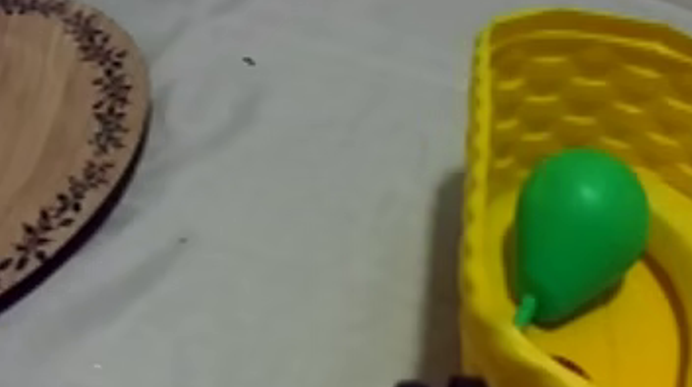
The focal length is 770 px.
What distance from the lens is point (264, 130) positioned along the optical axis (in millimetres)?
410

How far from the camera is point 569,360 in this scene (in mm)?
317

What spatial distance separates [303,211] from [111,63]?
15.5cm

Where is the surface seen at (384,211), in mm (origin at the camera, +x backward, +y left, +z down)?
(-376, -19, 9)

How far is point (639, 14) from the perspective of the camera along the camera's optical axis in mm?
557

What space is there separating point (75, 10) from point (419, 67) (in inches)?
8.94

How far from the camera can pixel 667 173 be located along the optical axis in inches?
14.59

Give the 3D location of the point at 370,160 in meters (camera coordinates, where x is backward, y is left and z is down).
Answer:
(-0.401, -0.013, -0.017)

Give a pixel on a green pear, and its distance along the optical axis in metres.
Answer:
[578, 228], 0.309 metres

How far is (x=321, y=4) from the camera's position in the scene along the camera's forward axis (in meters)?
0.512

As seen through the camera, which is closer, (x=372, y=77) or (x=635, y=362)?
(x=635, y=362)

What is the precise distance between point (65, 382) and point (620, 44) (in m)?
0.287

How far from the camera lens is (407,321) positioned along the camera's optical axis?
32.8 cm

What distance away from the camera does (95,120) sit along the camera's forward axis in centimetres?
39.2

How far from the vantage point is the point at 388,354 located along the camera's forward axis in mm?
314

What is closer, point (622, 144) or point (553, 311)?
point (553, 311)

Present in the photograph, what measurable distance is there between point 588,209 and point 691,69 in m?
0.099

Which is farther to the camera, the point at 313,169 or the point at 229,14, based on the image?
the point at 229,14
